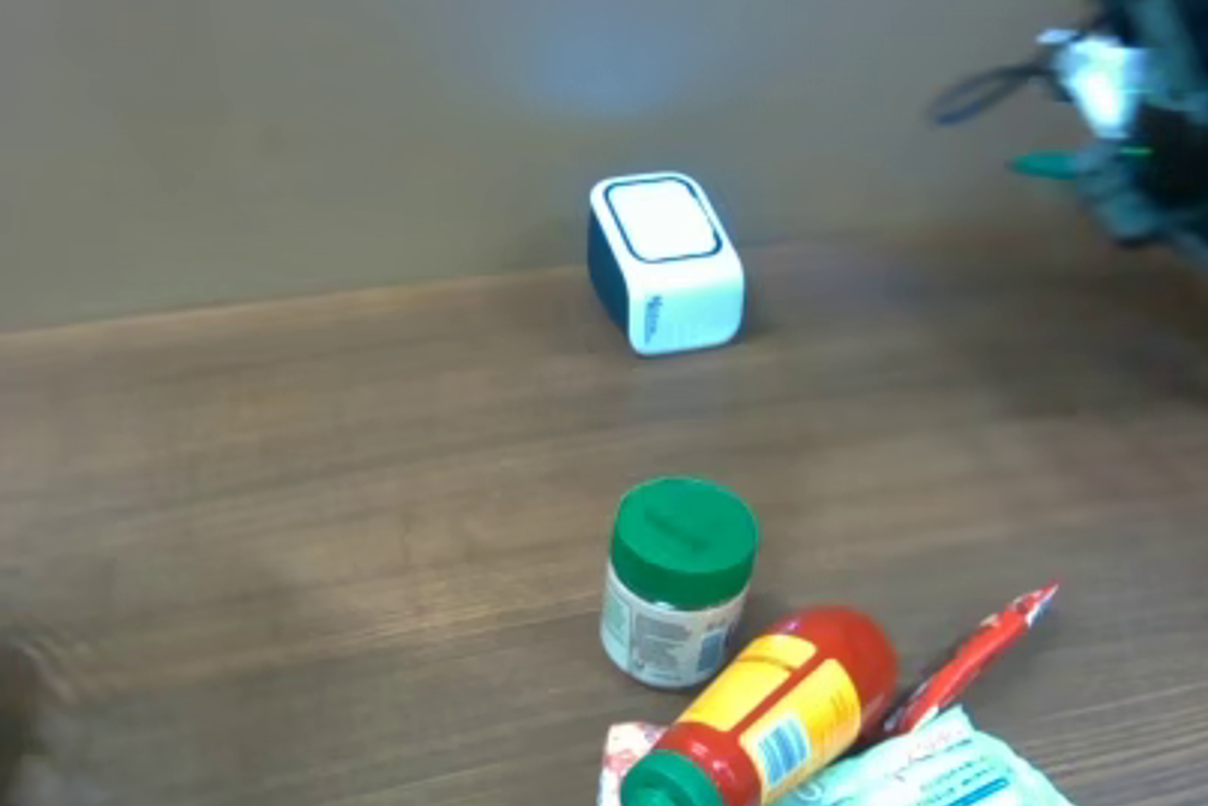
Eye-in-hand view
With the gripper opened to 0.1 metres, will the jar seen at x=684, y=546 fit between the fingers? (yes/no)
Yes

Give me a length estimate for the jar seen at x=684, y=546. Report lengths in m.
close to 0.100 metres

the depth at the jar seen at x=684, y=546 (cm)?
43.7 centimetres from the camera.

